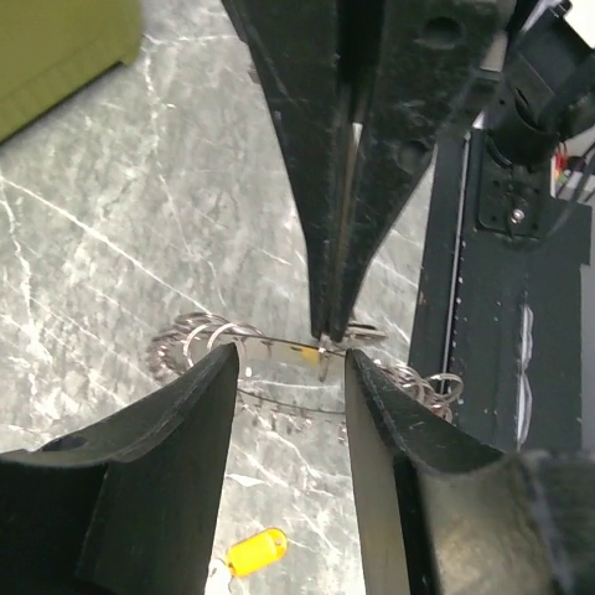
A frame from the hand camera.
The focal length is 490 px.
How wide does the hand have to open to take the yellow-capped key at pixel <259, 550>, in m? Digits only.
0.023
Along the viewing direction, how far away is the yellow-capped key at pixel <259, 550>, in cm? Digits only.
36.8
